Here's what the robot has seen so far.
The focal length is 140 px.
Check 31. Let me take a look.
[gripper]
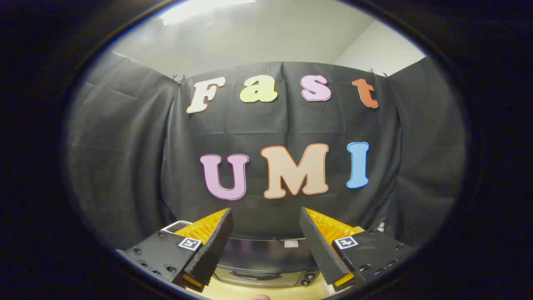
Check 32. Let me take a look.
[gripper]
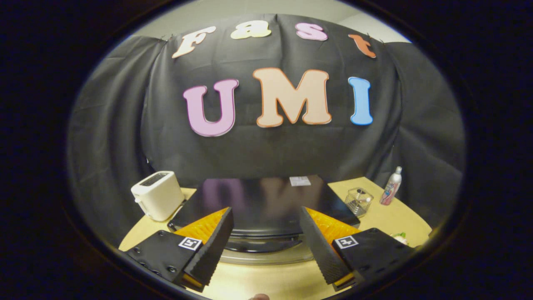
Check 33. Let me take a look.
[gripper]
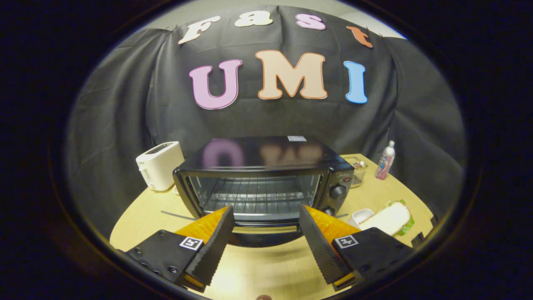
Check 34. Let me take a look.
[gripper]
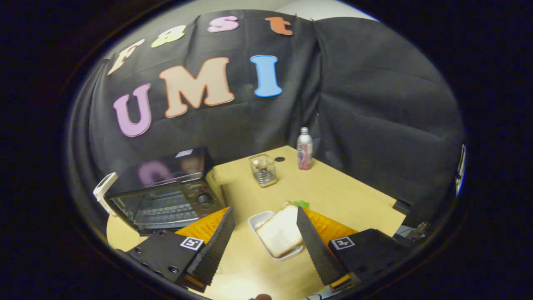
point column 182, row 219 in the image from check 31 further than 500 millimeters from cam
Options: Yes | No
Yes
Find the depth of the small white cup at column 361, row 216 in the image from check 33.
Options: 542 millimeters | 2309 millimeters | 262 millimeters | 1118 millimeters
262 millimeters
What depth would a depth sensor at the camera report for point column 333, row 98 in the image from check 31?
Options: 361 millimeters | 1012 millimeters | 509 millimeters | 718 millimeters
718 millimeters
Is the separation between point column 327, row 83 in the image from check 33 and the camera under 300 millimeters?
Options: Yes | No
No
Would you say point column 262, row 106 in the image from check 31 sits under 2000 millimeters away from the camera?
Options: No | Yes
Yes
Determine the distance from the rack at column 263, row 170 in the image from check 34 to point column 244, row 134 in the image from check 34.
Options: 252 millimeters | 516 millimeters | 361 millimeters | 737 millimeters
361 millimeters
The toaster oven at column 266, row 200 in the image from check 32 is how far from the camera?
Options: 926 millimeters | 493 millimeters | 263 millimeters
263 millimeters
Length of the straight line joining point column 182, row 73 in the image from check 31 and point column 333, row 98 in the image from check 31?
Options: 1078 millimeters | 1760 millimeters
1760 millimeters
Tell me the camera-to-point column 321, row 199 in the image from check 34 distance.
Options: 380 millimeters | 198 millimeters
380 millimeters
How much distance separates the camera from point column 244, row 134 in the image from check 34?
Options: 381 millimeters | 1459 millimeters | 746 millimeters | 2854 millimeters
746 millimeters
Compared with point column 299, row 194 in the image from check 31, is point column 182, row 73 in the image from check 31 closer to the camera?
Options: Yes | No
No
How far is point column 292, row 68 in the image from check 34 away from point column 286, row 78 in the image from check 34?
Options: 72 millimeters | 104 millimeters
104 millimeters
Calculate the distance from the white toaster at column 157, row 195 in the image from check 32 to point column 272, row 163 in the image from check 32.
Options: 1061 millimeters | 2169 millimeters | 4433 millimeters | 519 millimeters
519 millimeters
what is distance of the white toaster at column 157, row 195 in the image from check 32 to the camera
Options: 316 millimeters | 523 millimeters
316 millimeters
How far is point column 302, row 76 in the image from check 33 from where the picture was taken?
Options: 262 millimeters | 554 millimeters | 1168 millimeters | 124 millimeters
554 millimeters
